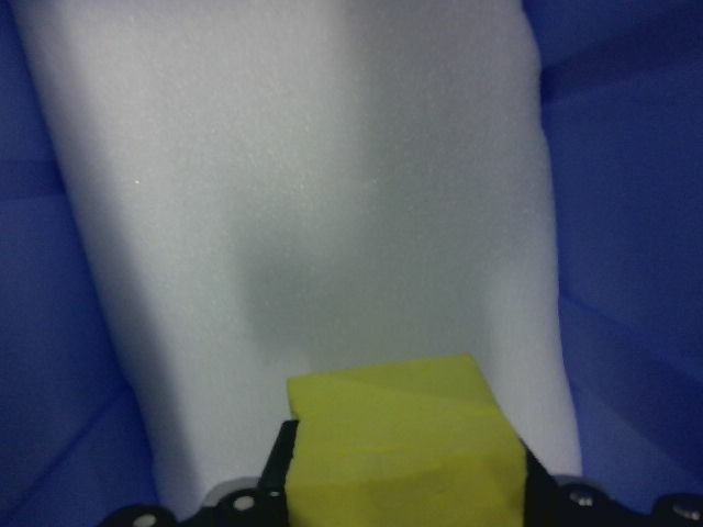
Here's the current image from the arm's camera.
- I'd like the distance from the camera to point column 476, row 153. [millimetres]
= 191
- For this image, is the camera closer to point column 522, row 509 or not, when compared with point column 3, row 254? Reply YES or NO.
= YES
- Tell me the distance from the viewpoint to point column 634, row 146. [millimetres]
= 140
- Checking: how far is point column 590, row 77 from my camera right now? [millimetres]
= 154
- Tell me the distance between the camera and point column 453, row 108. [millimetres]
= 187
- How far is point column 104, row 109 from where the picture was taken? [millimetres]
= 180
